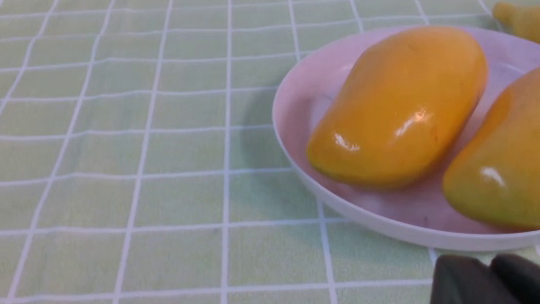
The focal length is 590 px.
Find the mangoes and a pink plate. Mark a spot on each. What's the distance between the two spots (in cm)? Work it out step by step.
Mangoes: at (399, 108), depth ≈ 27.7 cm
Pink plate: at (287, 128), depth ≈ 33.6 cm
Difference in the image plane ≈ 4.9 cm
Depth difference = 33.6 - 27.7 = 5.9 cm
Total distance = √(difference in the image plane² + depth difference²) = √(4.9² + 5.9²) = 7.7 cm
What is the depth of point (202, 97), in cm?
38.3
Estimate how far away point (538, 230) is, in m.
0.256
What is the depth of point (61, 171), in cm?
33.4
